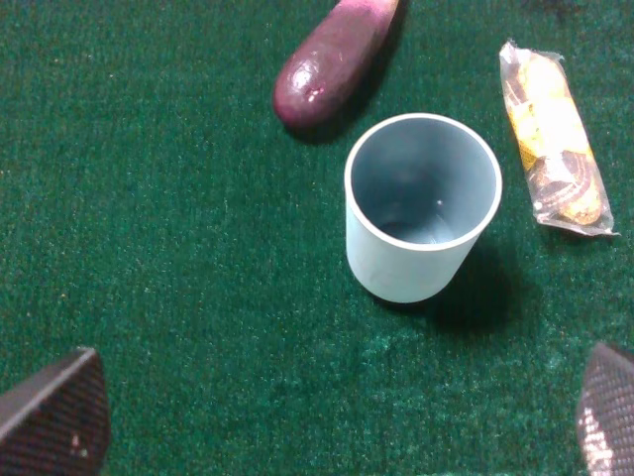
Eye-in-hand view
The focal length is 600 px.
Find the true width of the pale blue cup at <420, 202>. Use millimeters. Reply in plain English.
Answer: The width of the pale blue cup at <420, 202> is 70 mm.
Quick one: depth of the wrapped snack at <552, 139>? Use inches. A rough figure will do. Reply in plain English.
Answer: The wrapped snack at <552, 139> has a depth from the camera of 15 in.
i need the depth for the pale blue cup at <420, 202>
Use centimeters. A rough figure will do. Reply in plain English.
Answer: The estimated depth of the pale blue cup at <420, 202> from the camera is 36 cm.
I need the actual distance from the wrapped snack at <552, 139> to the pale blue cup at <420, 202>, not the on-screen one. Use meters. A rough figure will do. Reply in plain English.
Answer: The distance of the wrapped snack at <552, 139> from the pale blue cup at <420, 202> is about 0.09 m.
